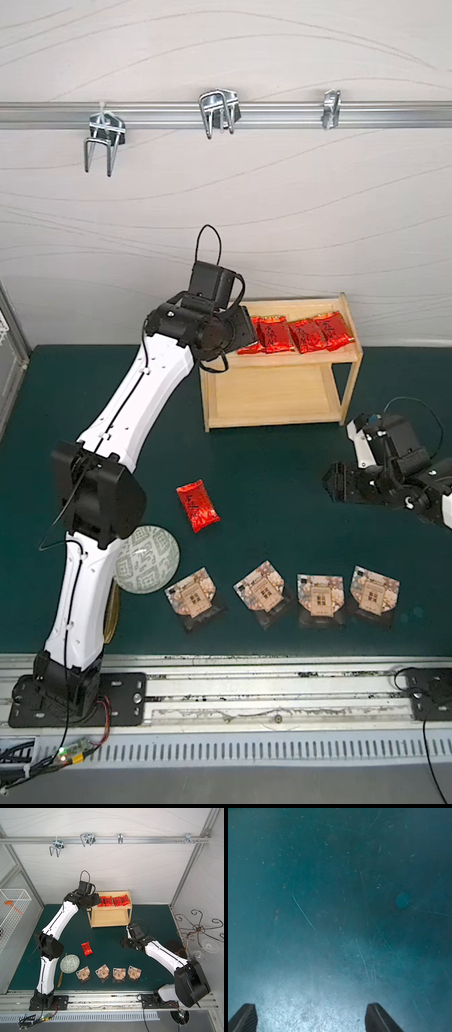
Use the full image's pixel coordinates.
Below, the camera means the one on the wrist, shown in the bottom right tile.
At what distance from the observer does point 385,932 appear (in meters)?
0.19

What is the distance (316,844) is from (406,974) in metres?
0.16

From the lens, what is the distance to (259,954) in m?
0.21

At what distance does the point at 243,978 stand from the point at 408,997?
18.5cm

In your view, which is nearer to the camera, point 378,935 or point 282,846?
point 378,935

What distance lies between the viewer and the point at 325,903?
0.673ft

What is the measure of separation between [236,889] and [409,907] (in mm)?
209

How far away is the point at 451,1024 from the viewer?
18.2 cm

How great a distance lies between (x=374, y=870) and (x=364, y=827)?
0.05 m

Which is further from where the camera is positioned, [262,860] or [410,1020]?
[262,860]

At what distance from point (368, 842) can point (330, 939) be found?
0.347 ft

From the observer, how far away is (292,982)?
204mm

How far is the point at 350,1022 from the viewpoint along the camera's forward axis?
0.19 metres

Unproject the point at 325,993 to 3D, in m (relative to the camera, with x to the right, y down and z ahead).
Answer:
(-0.017, 0.073, 0.198)

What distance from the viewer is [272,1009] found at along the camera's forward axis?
0.20 meters

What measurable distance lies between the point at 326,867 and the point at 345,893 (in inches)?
1.41

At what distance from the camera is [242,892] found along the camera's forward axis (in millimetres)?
222

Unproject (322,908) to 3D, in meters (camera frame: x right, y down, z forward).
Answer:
(-0.021, -0.012, 0.205)

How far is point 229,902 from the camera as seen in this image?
0.22 meters

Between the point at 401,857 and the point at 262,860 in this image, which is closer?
the point at 401,857

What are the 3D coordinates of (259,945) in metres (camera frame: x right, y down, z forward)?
(-0.101, 0.030, 0.213)
